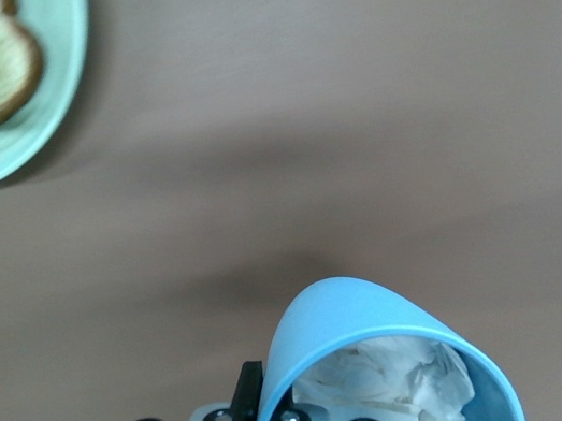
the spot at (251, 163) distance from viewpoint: 244 millimetres
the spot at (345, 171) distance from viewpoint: 247 millimetres
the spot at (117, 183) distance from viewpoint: 244 millimetres
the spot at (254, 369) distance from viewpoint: 150 millimetres
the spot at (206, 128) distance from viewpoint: 238 millimetres
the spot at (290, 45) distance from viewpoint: 227 millimetres
